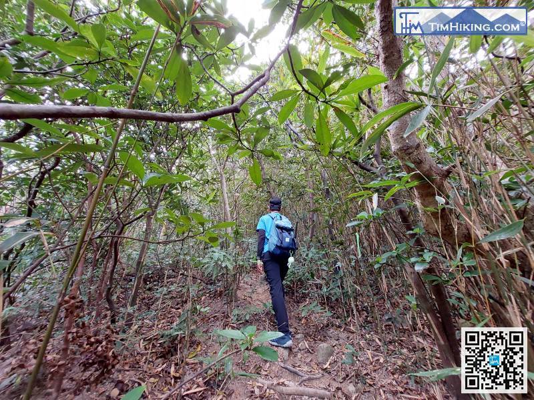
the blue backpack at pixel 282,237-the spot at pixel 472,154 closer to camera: the spot at pixel 472,154
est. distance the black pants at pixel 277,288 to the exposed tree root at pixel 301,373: 0.8 meters
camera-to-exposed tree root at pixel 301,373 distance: 2.2 meters
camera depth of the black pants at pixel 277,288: 2.8 meters
